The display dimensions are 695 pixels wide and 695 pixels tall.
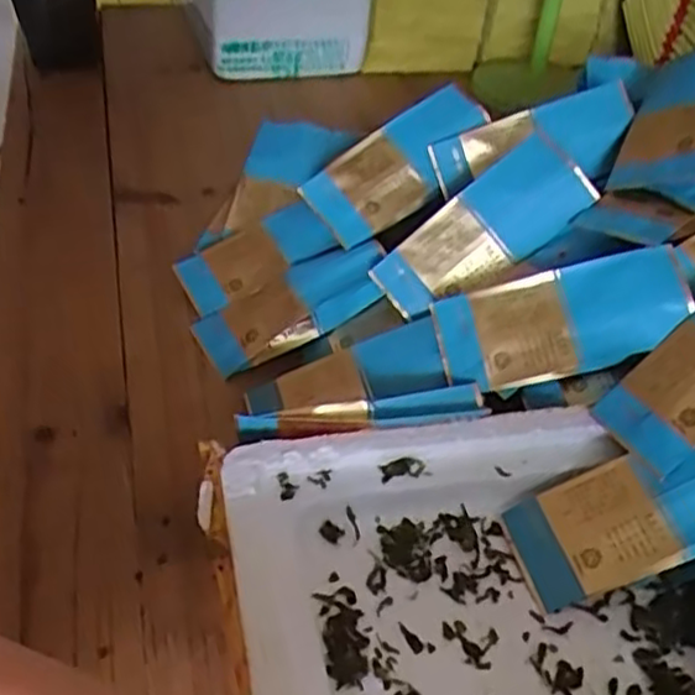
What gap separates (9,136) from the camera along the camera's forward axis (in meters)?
0.820

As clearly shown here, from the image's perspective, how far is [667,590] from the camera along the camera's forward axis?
377 millimetres

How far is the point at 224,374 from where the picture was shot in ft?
1.613

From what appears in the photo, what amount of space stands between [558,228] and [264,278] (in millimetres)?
191

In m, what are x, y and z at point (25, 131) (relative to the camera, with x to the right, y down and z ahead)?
(-0.323, -0.216, 0.817)

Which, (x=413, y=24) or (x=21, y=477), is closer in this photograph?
(x=21, y=477)

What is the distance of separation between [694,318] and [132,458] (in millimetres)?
298

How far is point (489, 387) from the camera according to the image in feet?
1.411

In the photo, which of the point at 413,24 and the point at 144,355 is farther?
the point at 413,24

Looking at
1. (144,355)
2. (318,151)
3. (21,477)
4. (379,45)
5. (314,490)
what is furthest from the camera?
(379,45)

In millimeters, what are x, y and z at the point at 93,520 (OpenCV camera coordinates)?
(-130, 88, 412)

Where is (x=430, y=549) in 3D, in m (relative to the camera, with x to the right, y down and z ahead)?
(0.040, 0.096, 0.382)

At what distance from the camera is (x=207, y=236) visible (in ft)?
1.921

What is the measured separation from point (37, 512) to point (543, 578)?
0.256 meters

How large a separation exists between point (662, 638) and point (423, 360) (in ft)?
0.600

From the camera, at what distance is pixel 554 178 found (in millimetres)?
471

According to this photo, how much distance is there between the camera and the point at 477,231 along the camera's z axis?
476 mm

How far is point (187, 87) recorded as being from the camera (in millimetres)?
839

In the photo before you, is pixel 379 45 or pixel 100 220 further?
pixel 379 45

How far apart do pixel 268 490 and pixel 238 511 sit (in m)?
0.018

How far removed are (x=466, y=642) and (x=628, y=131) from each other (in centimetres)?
33.1

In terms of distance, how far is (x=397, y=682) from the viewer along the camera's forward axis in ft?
1.093

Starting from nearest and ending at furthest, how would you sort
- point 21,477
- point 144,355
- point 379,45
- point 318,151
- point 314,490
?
point 314,490 → point 21,477 → point 144,355 → point 318,151 → point 379,45
